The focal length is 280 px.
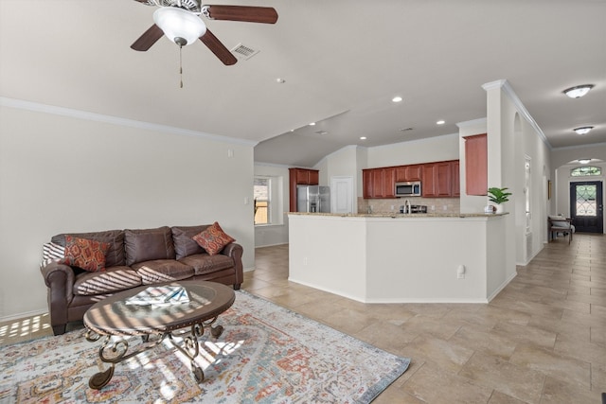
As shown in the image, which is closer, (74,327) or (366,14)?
(366,14)

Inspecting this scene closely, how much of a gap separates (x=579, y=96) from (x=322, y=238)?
4.34 metres

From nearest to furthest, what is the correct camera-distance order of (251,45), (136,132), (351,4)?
(351,4), (251,45), (136,132)

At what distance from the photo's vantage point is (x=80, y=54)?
247 cm

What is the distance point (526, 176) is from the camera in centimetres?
548

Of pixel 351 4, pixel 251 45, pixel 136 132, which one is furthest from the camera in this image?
pixel 136 132

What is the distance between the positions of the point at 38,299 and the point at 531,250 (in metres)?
8.32

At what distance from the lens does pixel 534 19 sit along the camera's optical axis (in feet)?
7.67

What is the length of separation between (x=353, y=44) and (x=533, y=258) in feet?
19.5

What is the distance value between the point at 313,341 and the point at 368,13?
9.04 feet

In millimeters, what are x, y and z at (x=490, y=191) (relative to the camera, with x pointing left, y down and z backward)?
(-2490, -138, -3756)

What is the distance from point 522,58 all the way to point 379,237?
2455 millimetres

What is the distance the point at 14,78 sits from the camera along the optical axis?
2830 mm

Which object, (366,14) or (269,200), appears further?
(269,200)

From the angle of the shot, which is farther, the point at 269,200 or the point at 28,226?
the point at 269,200

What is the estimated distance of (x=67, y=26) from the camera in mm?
2109

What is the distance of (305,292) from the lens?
4043 mm

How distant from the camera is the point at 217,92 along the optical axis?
133 inches

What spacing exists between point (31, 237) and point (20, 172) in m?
0.78

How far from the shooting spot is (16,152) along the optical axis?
11.0ft

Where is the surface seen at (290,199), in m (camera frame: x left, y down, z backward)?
(0.39, -0.09, -8.73)

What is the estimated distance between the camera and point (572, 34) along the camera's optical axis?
261cm

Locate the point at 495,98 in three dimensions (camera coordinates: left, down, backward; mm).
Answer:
(-2531, -1356, -3725)
